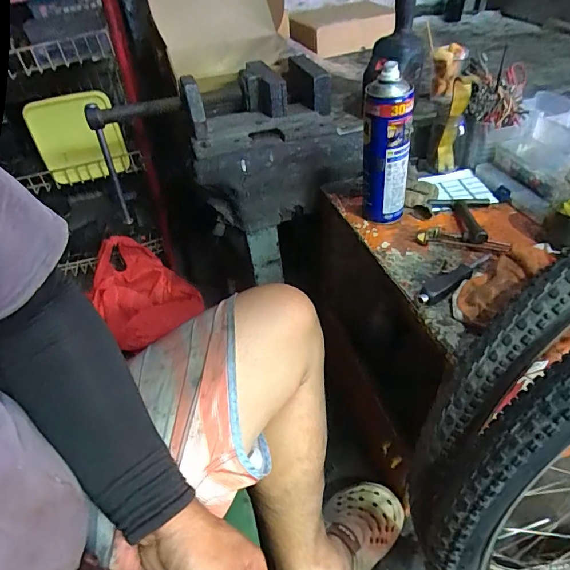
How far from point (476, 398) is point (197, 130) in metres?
0.592

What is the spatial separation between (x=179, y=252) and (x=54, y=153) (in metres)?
0.425

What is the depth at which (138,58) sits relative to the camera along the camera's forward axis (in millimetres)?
1168

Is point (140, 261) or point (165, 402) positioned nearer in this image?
point (165, 402)

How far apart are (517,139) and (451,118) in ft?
0.412

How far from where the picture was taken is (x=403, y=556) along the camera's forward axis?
0.750m

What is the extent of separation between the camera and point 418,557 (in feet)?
2.450

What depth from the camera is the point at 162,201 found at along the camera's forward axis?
1204 mm

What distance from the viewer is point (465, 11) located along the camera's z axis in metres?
1.299

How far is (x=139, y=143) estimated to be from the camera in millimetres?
1044

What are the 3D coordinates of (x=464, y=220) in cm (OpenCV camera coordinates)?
(27.9, -10.1, 66.5)

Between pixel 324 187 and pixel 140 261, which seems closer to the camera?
pixel 324 187

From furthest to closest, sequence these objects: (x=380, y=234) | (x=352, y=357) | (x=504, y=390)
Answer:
(x=352, y=357), (x=380, y=234), (x=504, y=390)

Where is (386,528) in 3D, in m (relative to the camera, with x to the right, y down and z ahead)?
(0.176, 0.422, 0.741)

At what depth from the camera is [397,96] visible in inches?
21.72

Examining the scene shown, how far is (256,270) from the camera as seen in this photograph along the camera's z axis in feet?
2.910

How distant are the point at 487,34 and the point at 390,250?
920mm

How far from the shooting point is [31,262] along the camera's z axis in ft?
1.114

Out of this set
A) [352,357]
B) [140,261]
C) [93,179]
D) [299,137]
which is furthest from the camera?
[140,261]

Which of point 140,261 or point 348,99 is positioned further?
point 140,261

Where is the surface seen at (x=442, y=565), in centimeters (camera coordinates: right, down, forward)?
(16.3, 29.0, 44.3)

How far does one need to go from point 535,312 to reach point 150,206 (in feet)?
3.594

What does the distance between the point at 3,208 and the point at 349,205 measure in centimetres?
54.1
